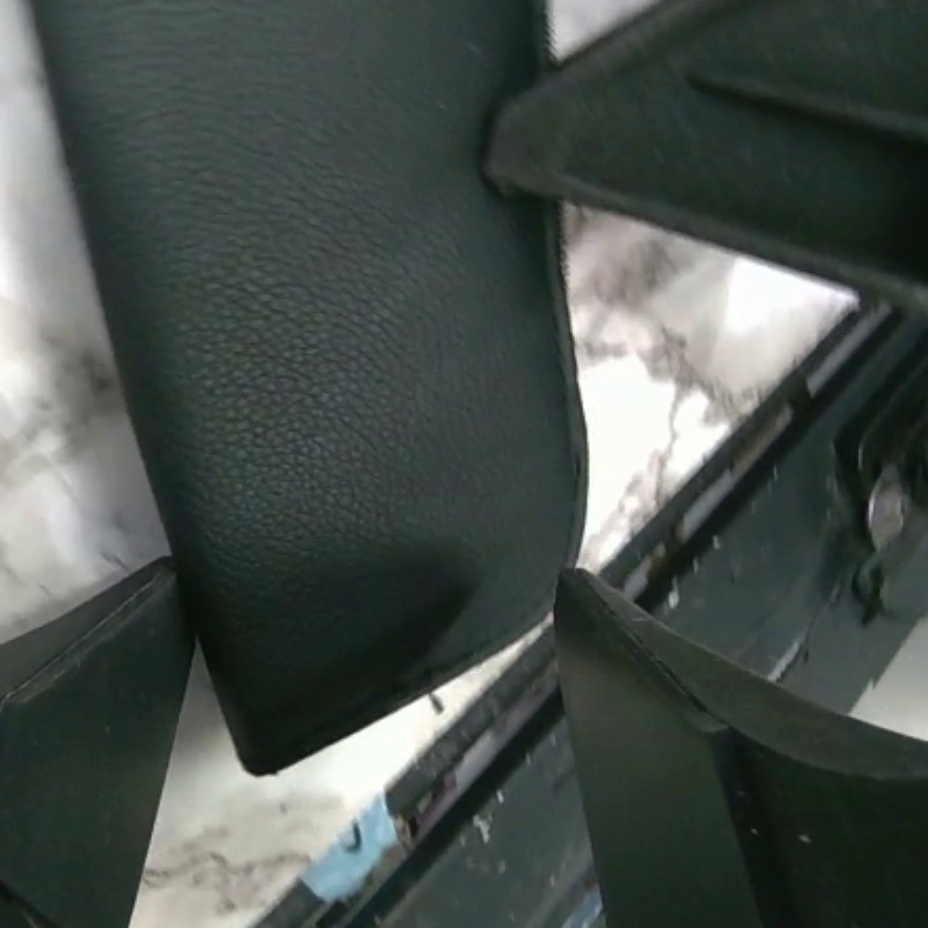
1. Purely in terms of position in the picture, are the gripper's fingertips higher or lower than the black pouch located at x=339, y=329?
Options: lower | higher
lower
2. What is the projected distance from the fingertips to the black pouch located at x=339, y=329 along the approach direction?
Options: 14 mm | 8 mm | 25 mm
25 mm
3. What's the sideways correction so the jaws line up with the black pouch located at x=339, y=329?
4 mm left.
